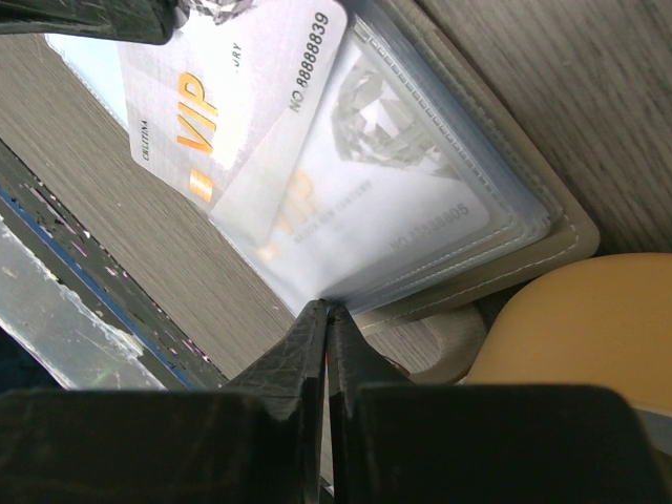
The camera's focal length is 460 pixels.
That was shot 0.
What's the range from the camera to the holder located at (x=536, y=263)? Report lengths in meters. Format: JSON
{"value_m": 0.104}
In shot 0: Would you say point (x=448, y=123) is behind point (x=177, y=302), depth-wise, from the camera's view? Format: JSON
{"value": false}
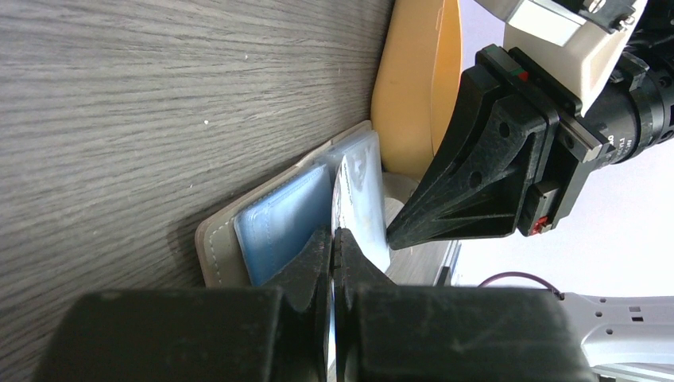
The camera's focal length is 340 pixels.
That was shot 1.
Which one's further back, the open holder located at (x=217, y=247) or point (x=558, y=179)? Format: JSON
{"value": "point (x=558, y=179)"}
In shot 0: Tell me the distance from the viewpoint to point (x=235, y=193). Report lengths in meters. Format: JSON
{"value_m": 0.136}
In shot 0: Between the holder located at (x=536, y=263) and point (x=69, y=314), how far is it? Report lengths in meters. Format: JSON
{"value_m": 0.399}
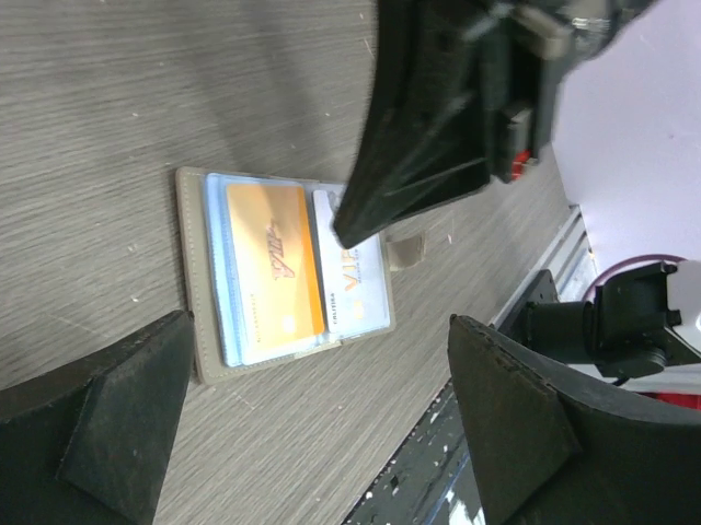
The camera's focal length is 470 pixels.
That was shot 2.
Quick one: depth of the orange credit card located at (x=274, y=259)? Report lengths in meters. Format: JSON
{"value_m": 0.251}
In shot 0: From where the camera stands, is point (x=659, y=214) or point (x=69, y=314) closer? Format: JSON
{"value": "point (x=659, y=214)"}
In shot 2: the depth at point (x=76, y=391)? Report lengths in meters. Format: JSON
{"value_m": 0.080}
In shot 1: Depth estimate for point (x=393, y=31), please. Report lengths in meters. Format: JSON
{"value_m": 0.250}
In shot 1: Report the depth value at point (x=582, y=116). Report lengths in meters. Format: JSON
{"value_m": 0.148}
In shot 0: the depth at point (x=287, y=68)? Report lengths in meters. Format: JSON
{"value_m": 0.098}
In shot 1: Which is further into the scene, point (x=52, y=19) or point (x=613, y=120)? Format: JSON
{"value": "point (x=613, y=120)"}
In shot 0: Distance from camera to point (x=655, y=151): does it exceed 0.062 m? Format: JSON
{"value": true}
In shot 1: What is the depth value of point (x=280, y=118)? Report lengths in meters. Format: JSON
{"value_m": 0.146}
